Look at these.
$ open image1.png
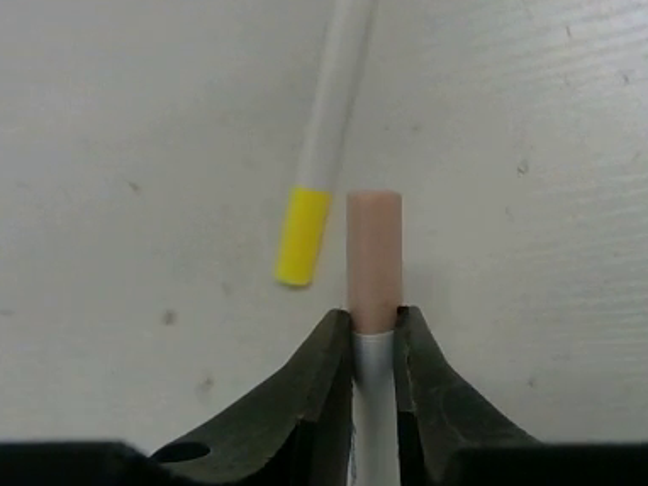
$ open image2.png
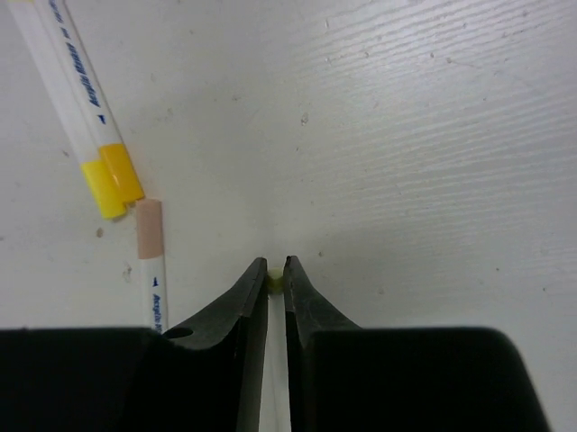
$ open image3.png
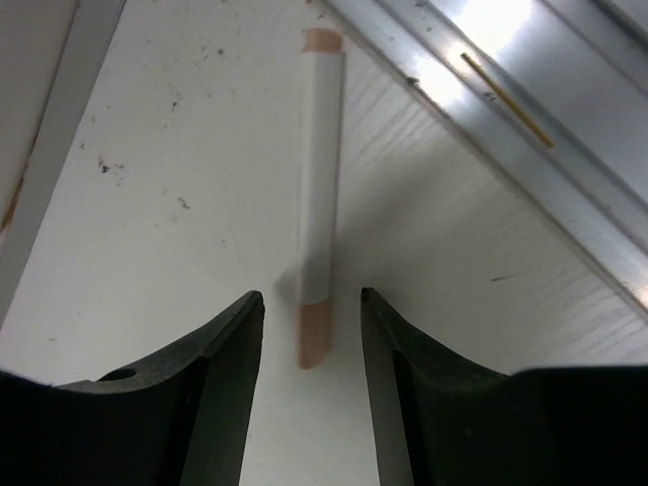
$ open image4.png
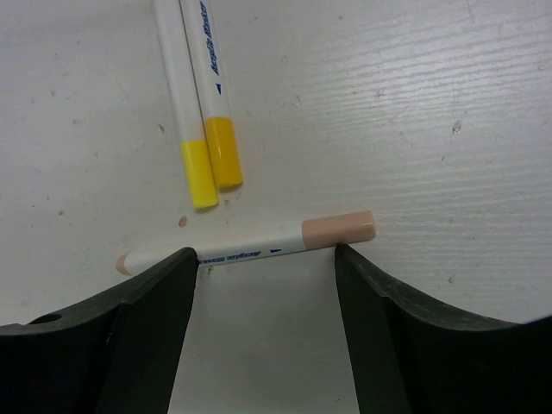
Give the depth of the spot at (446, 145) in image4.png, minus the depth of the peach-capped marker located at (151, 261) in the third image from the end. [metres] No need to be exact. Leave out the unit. -0.05
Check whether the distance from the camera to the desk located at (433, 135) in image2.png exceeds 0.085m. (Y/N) Y
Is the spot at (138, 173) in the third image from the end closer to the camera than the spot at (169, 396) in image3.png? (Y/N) N
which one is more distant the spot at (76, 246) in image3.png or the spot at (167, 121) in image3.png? spot at (76, 246) in image3.png
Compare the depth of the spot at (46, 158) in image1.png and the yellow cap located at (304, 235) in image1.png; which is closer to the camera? yellow cap located at (304, 235) in image1.png
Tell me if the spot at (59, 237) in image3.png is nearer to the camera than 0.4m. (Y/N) Y
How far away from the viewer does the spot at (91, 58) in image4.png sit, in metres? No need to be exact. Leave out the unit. 0.17
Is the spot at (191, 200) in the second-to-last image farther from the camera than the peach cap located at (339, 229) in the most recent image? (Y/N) Y
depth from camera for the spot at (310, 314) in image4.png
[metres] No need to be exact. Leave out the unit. 0.15
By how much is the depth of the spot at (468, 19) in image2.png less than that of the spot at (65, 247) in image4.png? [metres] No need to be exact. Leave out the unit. 0.03
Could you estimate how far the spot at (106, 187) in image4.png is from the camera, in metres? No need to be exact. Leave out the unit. 0.17
